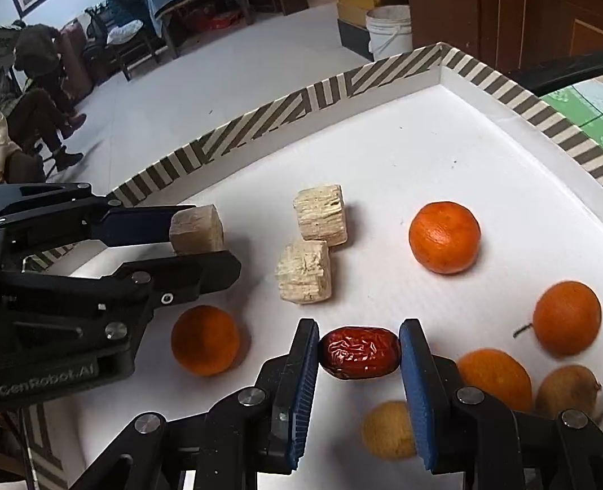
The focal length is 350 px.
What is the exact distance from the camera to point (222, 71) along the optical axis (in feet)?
7.630

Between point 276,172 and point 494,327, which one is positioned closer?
point 494,327

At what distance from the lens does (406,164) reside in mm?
189

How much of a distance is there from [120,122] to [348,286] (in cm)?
278.5

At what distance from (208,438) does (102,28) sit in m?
4.496

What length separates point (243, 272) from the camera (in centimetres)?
17.5

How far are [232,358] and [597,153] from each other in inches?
8.08

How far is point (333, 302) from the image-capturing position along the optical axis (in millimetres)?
156

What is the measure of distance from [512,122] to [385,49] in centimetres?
165.9

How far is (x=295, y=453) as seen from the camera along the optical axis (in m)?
0.071

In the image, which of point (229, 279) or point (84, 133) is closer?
point (229, 279)

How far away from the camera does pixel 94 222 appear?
145 mm

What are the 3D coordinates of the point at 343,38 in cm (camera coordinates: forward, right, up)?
(203.9, 23.8, 139.6)

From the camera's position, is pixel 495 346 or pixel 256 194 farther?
pixel 256 194

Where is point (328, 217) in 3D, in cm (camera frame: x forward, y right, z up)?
(15.2, 1.2, 1.2)

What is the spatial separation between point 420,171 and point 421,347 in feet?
0.392

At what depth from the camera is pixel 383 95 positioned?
216mm

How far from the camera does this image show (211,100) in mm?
2045

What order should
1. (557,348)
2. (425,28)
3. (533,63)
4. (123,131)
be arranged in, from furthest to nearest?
(123,131) → (425,28) → (533,63) → (557,348)

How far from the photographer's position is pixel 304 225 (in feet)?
0.505

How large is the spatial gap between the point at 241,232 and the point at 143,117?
2519 mm

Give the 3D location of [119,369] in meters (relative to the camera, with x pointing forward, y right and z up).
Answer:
(0.089, -0.055, -0.036)

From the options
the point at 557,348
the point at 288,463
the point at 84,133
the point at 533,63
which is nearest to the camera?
the point at 288,463
